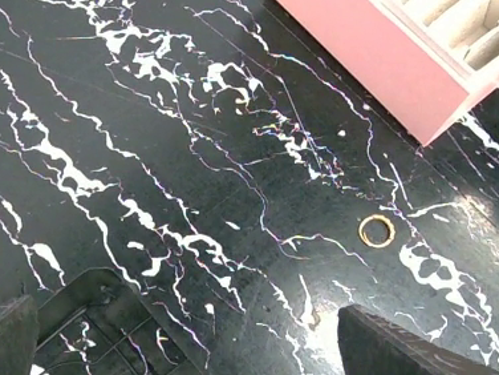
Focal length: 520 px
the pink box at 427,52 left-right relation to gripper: Right
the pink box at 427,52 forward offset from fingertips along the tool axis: 193 millimetres
